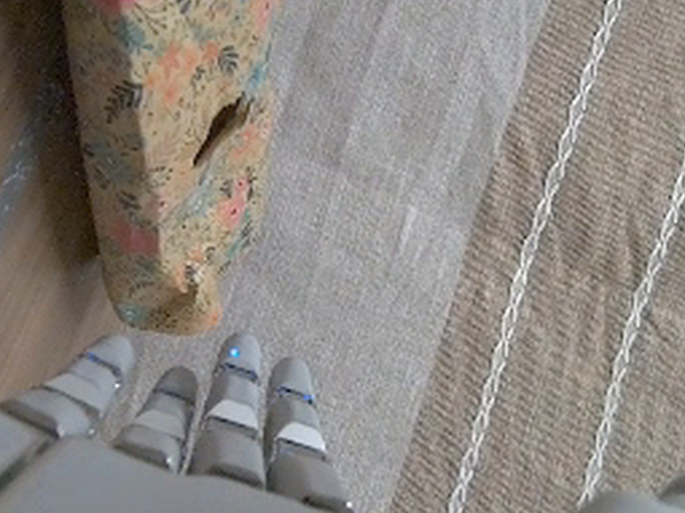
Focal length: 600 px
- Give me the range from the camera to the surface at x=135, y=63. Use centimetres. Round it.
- Along the camera's viewing axis, the surface at x=135, y=63 is 20 centimetres out.
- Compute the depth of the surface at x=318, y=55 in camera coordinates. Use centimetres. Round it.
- Along the camera's viewing axis, the surface at x=318, y=55 is 54 centimetres out.
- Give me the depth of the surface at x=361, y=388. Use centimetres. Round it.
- In camera coordinates, the surface at x=361, y=388 has a depth of 51 centimetres.
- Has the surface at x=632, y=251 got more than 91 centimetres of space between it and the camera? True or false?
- false
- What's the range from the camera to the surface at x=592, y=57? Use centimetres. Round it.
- The surface at x=592, y=57 appears at a camera distance of 56 centimetres.
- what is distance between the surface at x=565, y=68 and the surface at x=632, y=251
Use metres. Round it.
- The direct distance between the surface at x=565, y=68 and the surface at x=632, y=251 works out to 0.16 metres.
